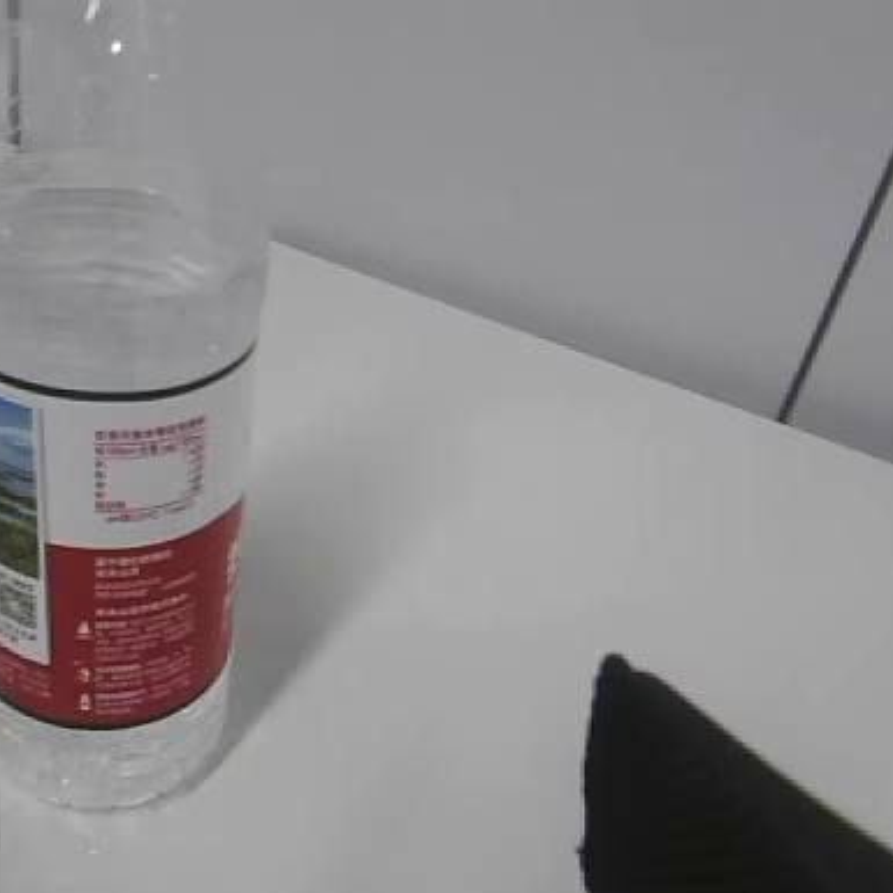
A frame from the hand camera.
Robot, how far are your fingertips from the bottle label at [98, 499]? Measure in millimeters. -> 109
